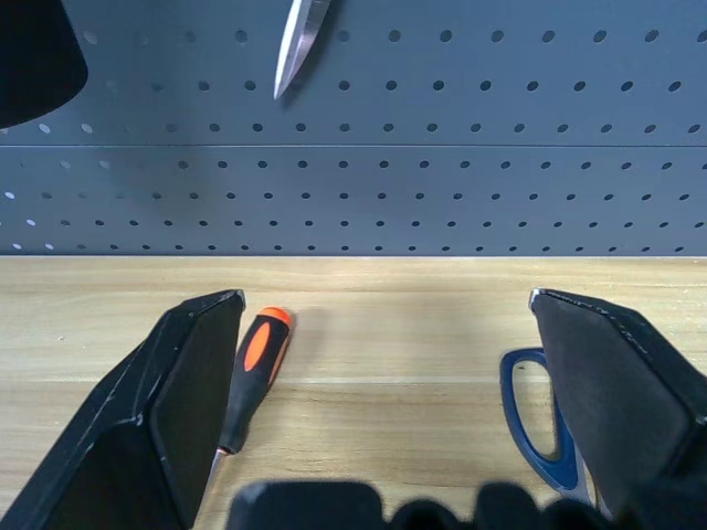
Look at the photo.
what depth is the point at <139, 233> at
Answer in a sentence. It's about 0.309 m away.
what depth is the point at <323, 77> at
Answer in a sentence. It's 0.219 m away.
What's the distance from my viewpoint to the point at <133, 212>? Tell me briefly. 0.292 m, roughly.
